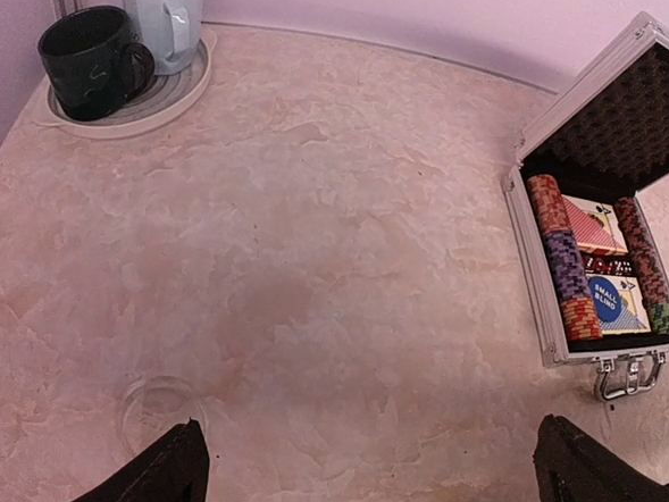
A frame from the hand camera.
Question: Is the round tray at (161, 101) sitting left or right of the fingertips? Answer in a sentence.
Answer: Aligning the TCP with the round tray at (161, 101) requires a shift to the left.

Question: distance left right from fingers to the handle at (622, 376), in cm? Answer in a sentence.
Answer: Lining my fingers up with the handle at (622, 376) takes a sideways move of 25.3 centimeters to the right.

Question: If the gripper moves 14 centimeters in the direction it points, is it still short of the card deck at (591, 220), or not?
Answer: Yep

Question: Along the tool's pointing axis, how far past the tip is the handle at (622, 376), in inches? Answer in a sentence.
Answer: The handle at (622, 376) lies ahead of the gripper tips, along the gripper axis, by 6.8 inches.

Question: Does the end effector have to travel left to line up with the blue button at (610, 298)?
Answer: Nope

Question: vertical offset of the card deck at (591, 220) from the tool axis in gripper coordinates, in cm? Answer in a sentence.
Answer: For the arm to point straight at the card deck at (591, 220), its up/down shift in the gripper frame is 5.8 centimeters down.

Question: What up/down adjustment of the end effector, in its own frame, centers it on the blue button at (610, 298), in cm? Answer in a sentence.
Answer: The up/down offset of the blue button at (610, 298) from the tool axis, in gripper coordinates, is 10.8 centimeters down.

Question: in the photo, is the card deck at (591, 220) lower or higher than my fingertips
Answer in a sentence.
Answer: The card deck at (591, 220) is higher in the photo.

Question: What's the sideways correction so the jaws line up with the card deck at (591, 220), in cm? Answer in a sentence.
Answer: The left-right offset of the card deck at (591, 220) with respect to the end effector is 25.0 centimeters to the right.

